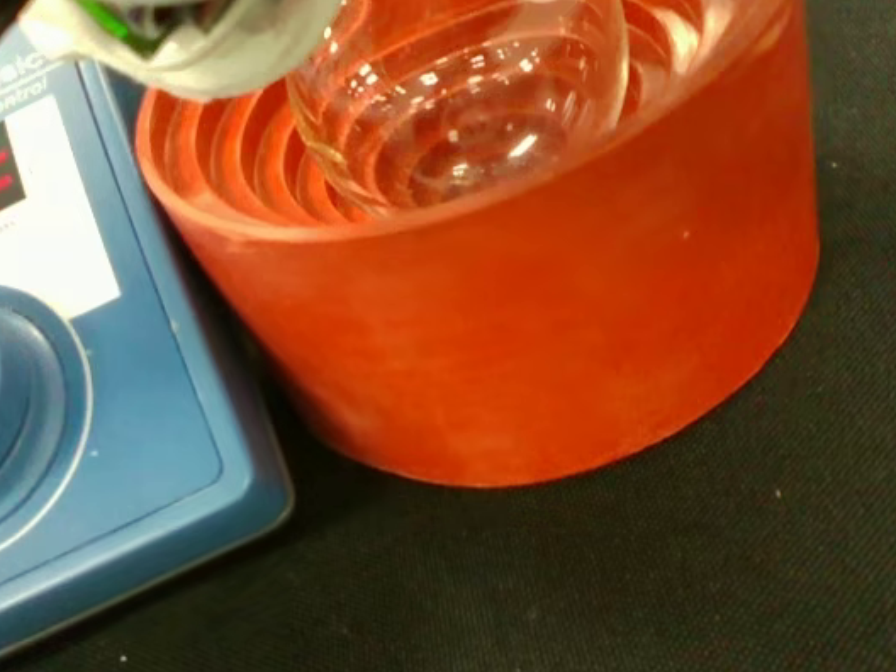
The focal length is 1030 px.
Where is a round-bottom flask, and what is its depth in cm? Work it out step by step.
Pixel: (459, 100)
Endpoints: (291, 104), (621, 104)
Size in pixels = 621 - 291 = 330 px
Real size ≈ 4.7 cm
Depth = focal length · real size / size in pixels = 1030 · 4.7 / 330 = 14.7 cm
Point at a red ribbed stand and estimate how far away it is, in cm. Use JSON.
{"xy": [537, 313], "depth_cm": 12.5}
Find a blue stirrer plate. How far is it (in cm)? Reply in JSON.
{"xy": [9, 414], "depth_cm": 13.0}
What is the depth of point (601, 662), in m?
0.129
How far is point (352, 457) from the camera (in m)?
0.160
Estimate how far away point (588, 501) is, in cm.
14.4
